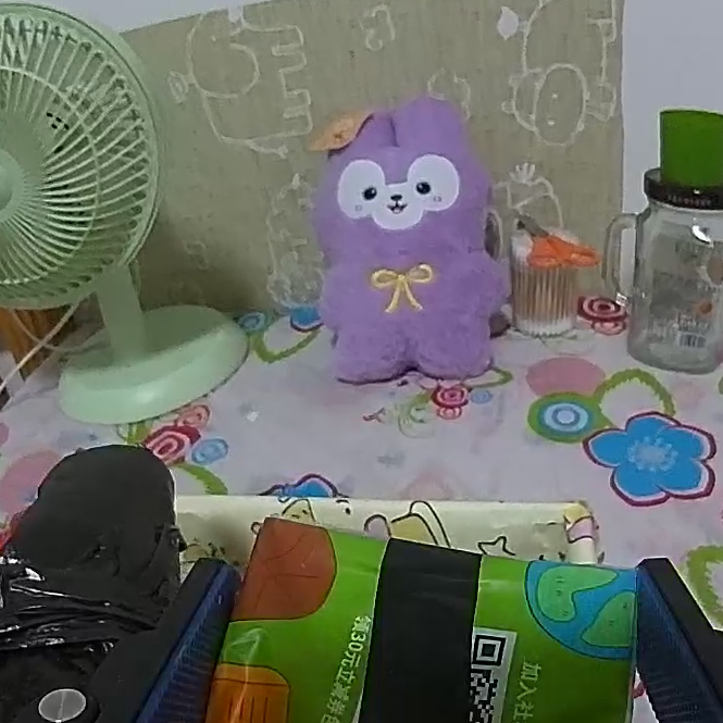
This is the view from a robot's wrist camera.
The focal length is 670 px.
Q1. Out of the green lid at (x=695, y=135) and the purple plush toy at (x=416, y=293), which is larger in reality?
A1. purple plush toy

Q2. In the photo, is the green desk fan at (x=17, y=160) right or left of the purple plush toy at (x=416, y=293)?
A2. left

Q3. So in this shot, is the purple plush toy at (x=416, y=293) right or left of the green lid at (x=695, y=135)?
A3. left

